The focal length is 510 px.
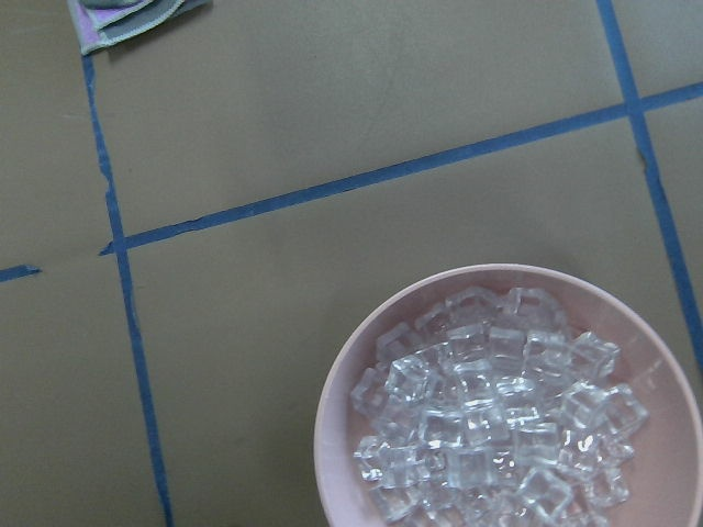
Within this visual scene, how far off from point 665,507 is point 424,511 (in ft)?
0.44

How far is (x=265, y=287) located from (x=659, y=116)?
31.3 cm

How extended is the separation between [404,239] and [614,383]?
6.58 inches

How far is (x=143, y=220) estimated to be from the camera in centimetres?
41.4

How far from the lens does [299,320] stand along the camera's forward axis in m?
0.39

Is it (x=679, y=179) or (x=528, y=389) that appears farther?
(x=679, y=179)

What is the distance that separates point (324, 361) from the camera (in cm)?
38.6

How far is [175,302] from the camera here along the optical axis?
406 millimetres

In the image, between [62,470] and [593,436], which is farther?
[62,470]

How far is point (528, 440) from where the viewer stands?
1.010 ft

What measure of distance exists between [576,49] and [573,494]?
30.4cm

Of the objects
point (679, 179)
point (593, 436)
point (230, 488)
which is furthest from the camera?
point (230, 488)

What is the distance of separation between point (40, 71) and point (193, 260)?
8.63 inches

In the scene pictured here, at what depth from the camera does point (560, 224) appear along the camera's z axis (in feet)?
1.20

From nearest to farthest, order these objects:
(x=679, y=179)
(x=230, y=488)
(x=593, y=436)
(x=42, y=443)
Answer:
(x=593, y=436) → (x=679, y=179) → (x=230, y=488) → (x=42, y=443)

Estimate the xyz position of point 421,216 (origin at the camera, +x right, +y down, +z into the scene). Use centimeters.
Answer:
(5.1, -3.4, 38.0)

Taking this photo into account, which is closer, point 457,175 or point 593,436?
point 593,436

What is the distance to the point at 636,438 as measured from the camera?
1.001 feet

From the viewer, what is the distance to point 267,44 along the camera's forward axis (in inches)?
15.99

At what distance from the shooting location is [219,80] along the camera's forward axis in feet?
1.35

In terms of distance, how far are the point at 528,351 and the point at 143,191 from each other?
0.32 m

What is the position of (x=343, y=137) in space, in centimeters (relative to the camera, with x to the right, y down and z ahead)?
(-0.7, -9.6, 39.3)

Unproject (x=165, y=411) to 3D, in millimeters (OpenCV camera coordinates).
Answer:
(-148, 118, 402)
